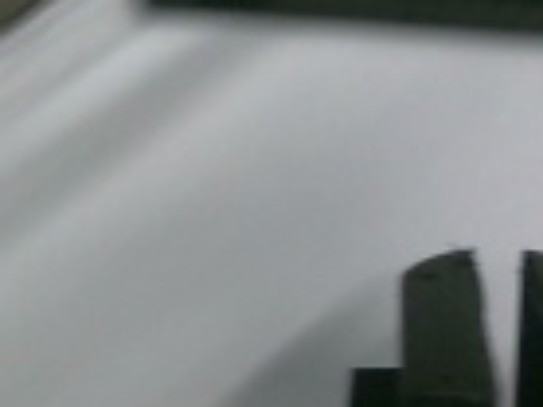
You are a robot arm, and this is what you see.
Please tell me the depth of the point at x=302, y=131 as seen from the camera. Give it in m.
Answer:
0.142 m
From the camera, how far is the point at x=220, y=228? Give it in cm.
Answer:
13.5 cm
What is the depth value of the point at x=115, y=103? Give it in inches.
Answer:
5.8 in
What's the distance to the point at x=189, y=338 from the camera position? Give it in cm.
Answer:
12.8 cm
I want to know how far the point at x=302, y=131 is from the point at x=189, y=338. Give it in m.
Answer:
0.039 m
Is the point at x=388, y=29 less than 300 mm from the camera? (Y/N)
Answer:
Y
